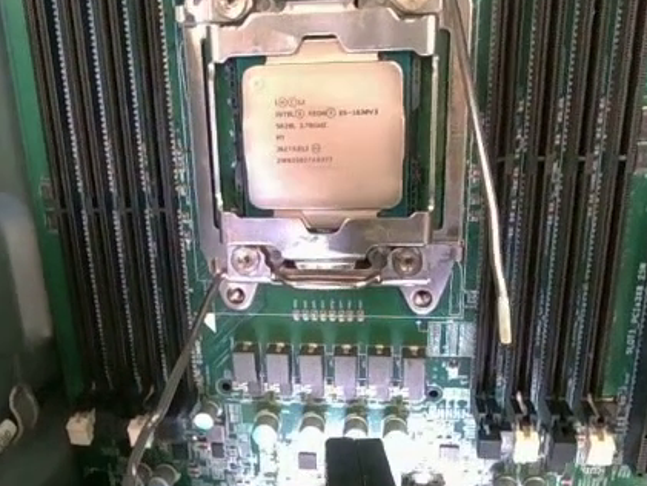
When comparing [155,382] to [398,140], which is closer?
[398,140]

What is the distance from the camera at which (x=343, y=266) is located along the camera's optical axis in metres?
0.172

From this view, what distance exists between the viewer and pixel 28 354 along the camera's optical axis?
18.9 centimetres

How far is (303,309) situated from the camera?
0.600ft

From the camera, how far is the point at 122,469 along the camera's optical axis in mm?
207

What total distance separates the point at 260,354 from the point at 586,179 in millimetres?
106

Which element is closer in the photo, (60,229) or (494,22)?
(494,22)

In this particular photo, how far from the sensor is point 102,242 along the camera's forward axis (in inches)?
7.21

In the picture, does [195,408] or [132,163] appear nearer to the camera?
[132,163]

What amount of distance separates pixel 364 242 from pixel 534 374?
65mm

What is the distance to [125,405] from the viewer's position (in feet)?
0.615

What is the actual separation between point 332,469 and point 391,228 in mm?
69

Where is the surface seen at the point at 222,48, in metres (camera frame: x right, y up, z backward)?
(-0.026, 0.050, -0.159)

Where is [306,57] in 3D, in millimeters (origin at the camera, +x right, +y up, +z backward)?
(-4, 47, -158)

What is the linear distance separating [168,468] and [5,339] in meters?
0.070

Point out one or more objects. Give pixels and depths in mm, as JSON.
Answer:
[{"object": "pale cpu", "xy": [321, 134], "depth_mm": 162}, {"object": "silvery cpu cover", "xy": [215, 109], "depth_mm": 166}]

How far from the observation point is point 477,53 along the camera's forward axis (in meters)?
0.159

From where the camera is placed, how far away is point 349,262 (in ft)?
0.563
